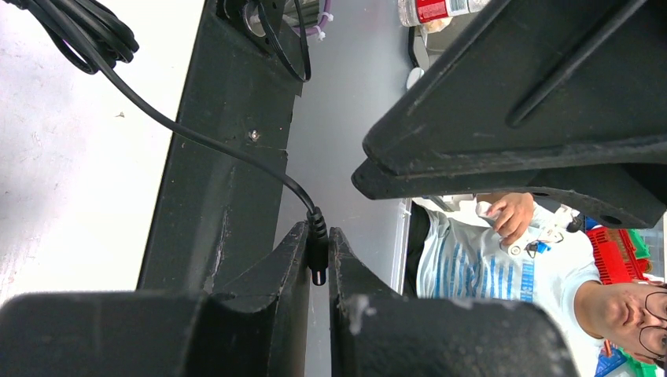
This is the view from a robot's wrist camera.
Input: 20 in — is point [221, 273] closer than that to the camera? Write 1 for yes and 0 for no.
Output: 1
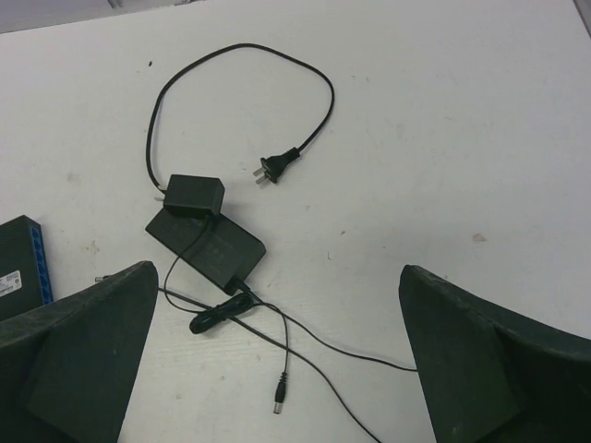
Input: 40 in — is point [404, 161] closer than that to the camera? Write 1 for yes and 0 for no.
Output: 1
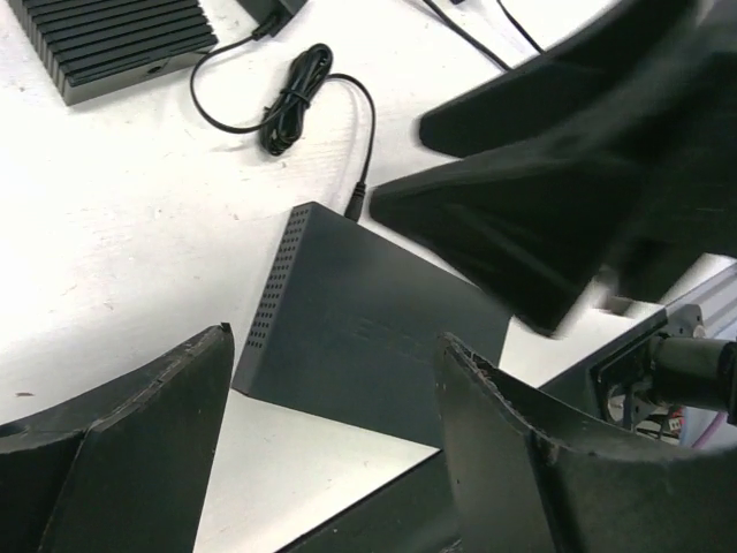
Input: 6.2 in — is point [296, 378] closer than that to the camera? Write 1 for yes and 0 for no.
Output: 0
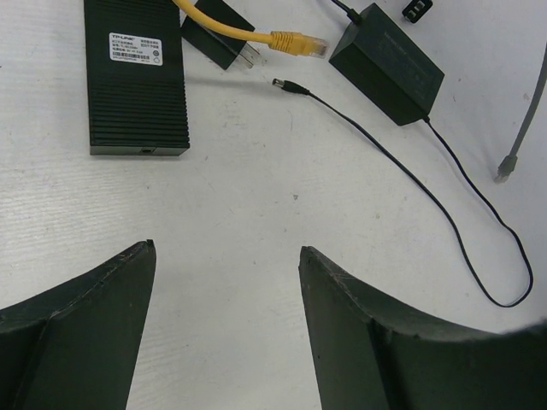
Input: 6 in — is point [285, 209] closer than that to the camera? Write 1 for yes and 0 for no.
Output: 0
